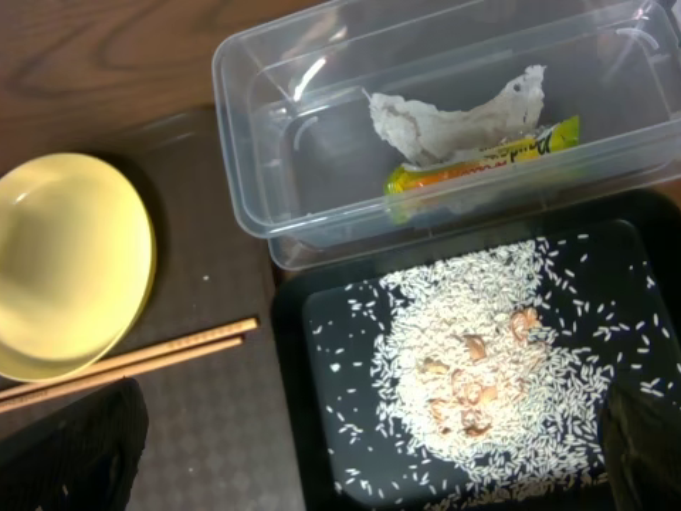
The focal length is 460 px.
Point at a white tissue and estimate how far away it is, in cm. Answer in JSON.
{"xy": [424, 132], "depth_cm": 33.1}
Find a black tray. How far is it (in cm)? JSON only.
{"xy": [643, 249], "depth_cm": 32.0}
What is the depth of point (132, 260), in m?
0.374
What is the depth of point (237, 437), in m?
0.340
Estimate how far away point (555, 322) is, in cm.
32.0
